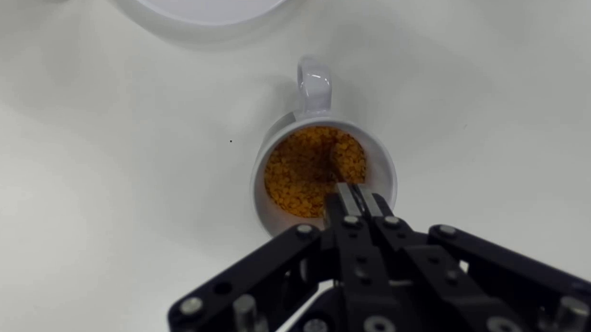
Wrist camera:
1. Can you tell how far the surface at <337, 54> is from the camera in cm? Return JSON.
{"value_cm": 27.3}
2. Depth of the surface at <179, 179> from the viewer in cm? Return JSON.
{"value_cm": 29.2}
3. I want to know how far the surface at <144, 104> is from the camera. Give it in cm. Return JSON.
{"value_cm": 27.5}
